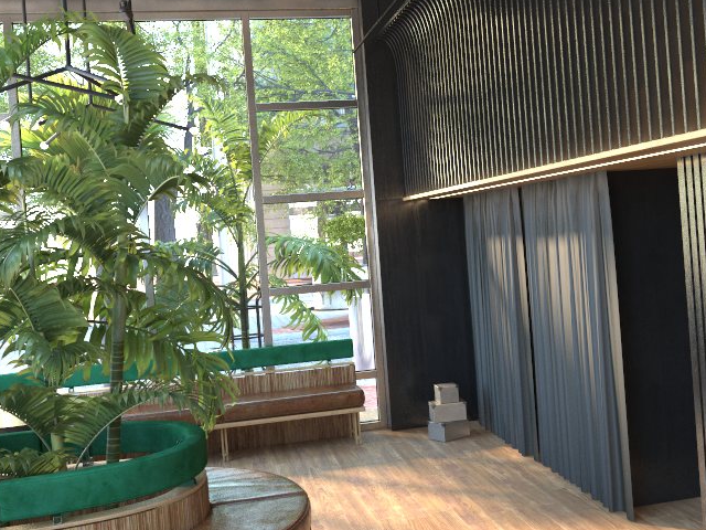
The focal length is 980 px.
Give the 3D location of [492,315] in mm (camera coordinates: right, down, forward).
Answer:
(1147, 412, 7994)

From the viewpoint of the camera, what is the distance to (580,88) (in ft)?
15.1

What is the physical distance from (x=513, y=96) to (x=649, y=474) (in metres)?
2.41

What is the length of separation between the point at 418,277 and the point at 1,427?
12.5ft

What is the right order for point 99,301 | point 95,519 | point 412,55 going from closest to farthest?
point 95,519
point 99,301
point 412,55

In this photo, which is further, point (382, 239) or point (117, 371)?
point (382, 239)

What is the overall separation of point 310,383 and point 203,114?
8.28ft

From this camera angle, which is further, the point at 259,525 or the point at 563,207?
the point at 563,207

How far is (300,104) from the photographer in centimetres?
872

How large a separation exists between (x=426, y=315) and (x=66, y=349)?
4.64m

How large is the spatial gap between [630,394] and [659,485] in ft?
1.92

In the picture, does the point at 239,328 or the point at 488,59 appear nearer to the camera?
the point at 488,59

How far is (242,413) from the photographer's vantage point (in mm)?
8084

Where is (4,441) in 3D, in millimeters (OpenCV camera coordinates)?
(-1818, 922, 5405)

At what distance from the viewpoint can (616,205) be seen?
576 centimetres

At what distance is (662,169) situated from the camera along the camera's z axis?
5804 millimetres

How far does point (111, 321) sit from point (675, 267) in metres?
3.27

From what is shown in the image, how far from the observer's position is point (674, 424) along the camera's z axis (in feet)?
19.2

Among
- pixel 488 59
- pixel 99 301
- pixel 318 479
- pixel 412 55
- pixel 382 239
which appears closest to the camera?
pixel 99 301

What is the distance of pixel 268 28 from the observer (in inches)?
344

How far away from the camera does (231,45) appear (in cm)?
868

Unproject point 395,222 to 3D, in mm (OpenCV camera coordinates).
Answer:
(380, -379, 8702)

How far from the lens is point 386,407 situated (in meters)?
8.89
